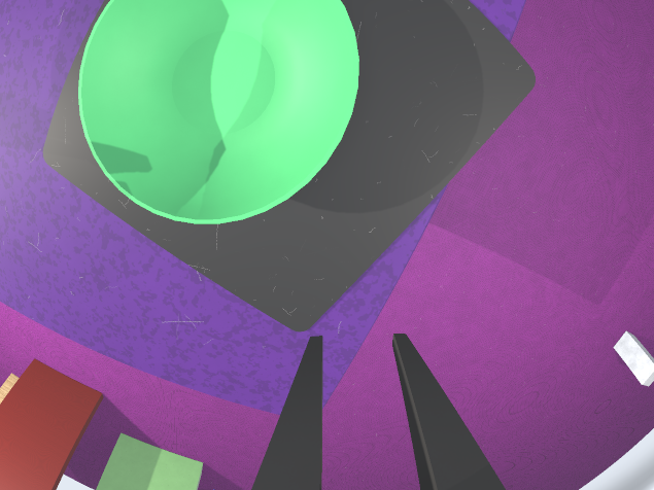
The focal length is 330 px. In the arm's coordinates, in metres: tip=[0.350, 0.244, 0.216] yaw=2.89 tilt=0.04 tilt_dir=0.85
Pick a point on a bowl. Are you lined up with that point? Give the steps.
Bowl: at (216, 100)
Going straight down, the gripper lands at: (345, 223)
Error right in the picture ~ -0.088 m
Error up in the picture ~ 0.099 m
Picture right, in the arm's axes = (cos(yaw), sin(yaw)) = (cos(2.89), sin(2.89)) = (-0.969, 0.249)
Picture up, in the arm's axes = (-sin(yaw), cos(yaw)) = (-0.249, -0.969)
Move = error right * picture right + error up * picture up = -0.088 * (-0.969, 0.249) + 0.099 * (-0.249, -0.969) = (0.061, -0.118) m
Goal = tip + move = (0.350, 0.244) + (0.061, -0.118) = (0.411, 0.126) m
Length of the move = sqrt(0.061**2 + (-0.118)**2) = 0.133 m
Lined up (within 0.02 m)? 0.133 >= 0.02, so no
